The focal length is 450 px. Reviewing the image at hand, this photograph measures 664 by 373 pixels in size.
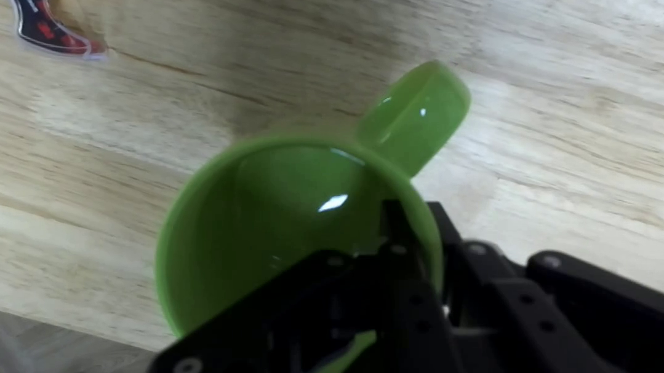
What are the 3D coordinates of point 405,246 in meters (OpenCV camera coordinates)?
(0.021, 0.017, 0.131)

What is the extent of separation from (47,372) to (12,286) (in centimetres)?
104.3

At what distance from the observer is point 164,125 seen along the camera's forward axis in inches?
9.95

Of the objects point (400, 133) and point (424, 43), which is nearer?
point (400, 133)

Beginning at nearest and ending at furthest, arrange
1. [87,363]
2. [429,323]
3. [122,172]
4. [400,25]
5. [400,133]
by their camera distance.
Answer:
[429,323] → [400,133] → [400,25] → [122,172] → [87,363]

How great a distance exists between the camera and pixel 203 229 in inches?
6.72

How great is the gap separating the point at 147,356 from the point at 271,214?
104.3 cm

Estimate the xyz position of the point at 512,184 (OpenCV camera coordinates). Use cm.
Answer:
(10.4, -0.1, 26.2)

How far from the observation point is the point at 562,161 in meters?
0.26

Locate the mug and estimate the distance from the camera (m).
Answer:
(281, 200), 0.220 m

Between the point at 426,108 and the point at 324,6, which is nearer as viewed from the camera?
the point at 426,108

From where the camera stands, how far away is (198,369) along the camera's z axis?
85 millimetres

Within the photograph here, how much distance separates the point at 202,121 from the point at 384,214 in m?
0.14

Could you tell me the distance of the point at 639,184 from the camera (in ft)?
0.86

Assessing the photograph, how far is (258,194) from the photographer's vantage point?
0.22 meters

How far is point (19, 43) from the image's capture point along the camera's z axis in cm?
24.0

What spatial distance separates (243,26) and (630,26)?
20.5 centimetres

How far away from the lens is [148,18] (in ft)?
0.78
